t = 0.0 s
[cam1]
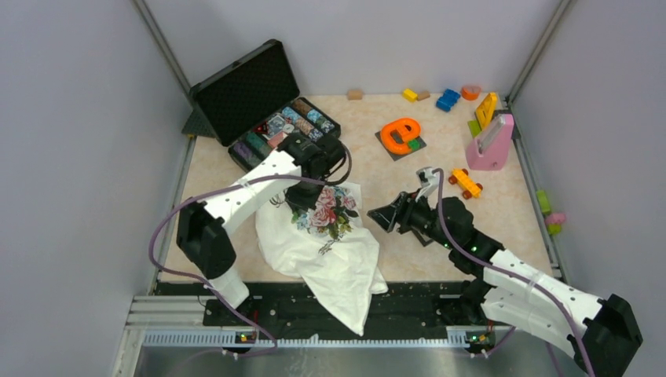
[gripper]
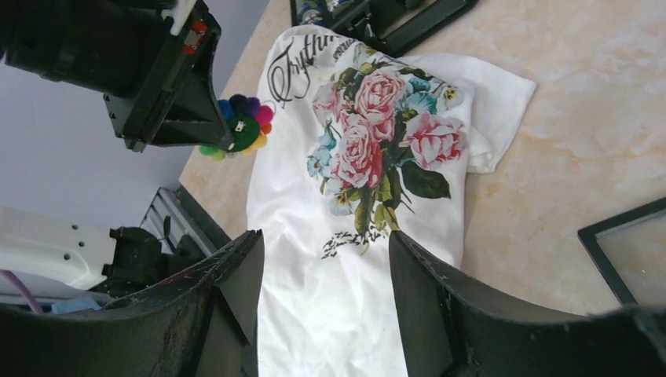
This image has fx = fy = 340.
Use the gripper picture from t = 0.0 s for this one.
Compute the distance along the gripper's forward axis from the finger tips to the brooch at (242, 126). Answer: Approx. 0.161 m.
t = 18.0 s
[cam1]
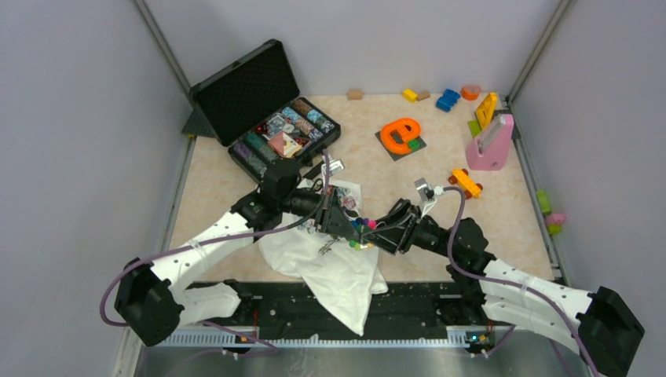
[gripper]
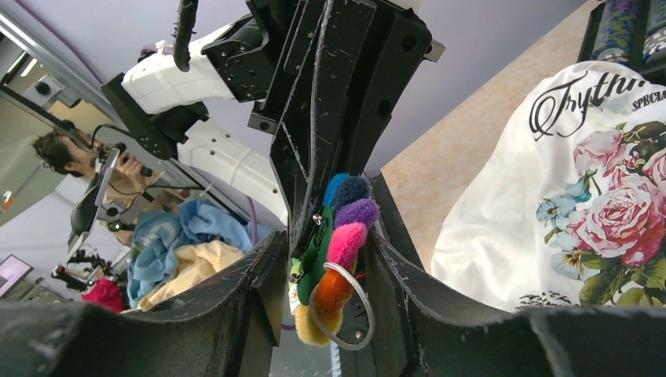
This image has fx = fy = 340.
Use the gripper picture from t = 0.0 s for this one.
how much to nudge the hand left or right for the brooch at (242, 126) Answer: Close to 0.076 m to the left.
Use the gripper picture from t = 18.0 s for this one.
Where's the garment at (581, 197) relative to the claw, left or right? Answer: Pretty sure it's right.
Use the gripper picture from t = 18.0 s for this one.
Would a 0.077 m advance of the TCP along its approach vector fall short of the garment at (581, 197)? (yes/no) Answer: yes
